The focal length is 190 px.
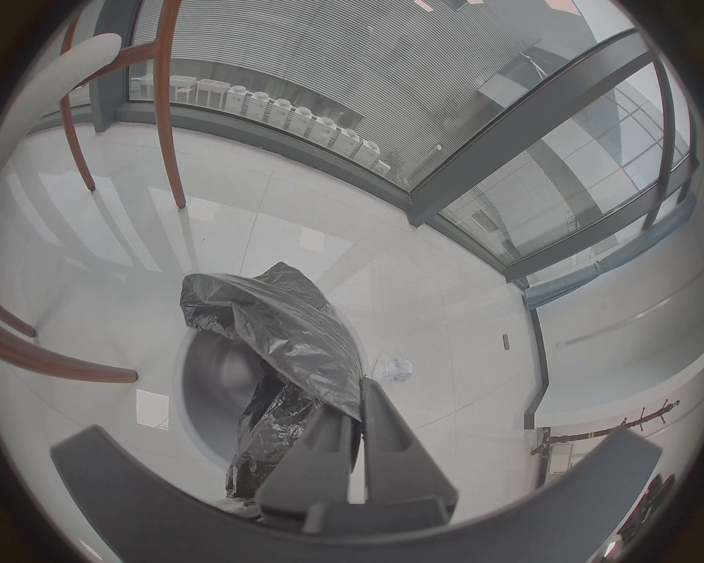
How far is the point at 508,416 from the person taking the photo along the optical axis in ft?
2.817

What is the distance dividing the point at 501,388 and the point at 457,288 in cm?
72.1

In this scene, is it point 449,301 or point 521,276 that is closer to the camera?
point 449,301

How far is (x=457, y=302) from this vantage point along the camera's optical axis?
88.8cm

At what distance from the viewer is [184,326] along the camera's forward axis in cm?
32.1

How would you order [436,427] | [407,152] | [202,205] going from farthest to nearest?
[407,152] > [436,427] > [202,205]

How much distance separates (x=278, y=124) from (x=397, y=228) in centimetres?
66.4

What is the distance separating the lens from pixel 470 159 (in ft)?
2.036

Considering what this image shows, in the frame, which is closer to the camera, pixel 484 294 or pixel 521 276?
pixel 484 294

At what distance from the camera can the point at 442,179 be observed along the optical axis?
745mm

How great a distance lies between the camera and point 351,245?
2.100ft

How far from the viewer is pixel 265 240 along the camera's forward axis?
18.98 inches

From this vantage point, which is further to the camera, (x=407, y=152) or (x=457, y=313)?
(x=457, y=313)

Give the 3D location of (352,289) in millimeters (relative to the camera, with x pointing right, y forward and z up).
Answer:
(2, 576, -22)

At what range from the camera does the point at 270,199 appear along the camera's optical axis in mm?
535

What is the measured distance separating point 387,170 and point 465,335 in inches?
34.39

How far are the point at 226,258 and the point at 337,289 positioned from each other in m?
0.307

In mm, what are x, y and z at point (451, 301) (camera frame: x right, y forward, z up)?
(477, 857, -94)

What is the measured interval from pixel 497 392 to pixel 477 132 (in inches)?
52.69

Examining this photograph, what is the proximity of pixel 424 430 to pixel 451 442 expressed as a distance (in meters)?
0.194

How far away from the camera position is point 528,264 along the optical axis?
1.428m

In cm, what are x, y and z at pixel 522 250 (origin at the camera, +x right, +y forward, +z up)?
(152.8, 134.4, 29.0)

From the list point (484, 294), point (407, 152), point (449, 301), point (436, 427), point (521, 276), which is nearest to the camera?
point (436, 427)
